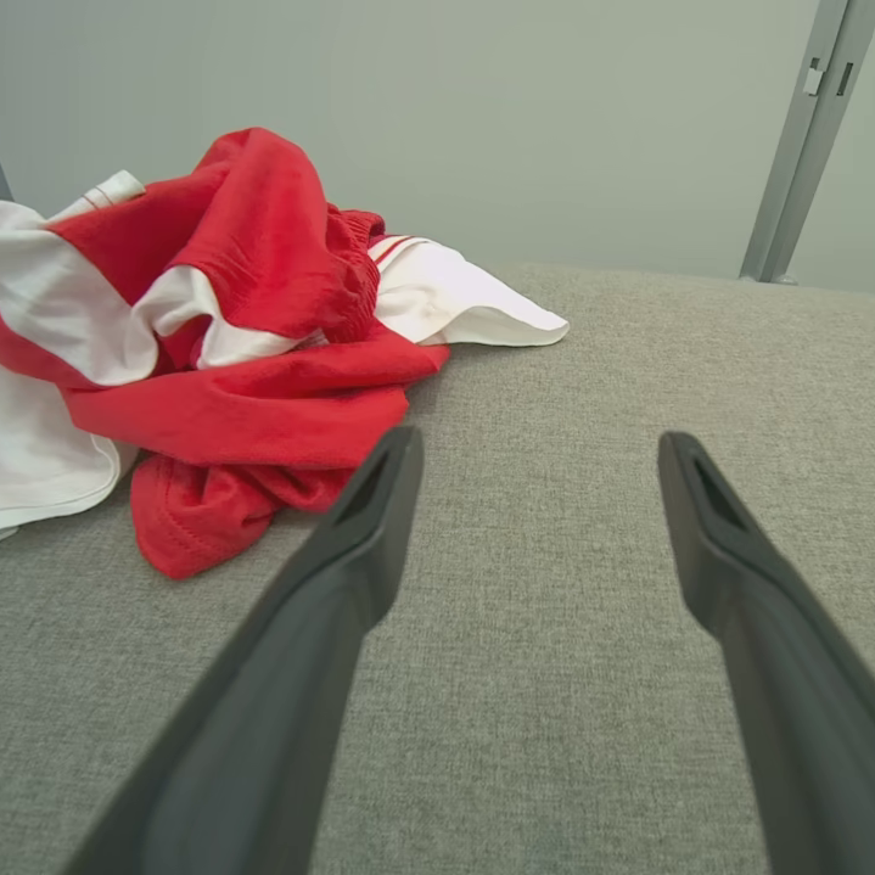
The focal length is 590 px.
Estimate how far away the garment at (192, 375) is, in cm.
20.4
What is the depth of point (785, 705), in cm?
6.1
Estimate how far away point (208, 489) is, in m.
0.199
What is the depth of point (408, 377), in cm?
25.5
